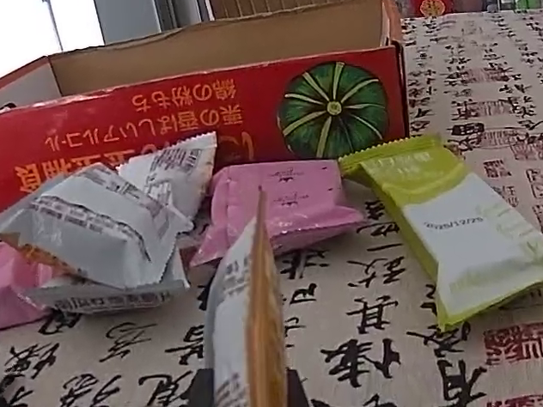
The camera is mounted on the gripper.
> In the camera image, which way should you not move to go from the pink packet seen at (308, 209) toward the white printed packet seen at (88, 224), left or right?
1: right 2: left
1
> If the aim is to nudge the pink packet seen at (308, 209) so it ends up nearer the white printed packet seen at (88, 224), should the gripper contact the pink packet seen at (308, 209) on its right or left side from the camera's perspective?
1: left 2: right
2
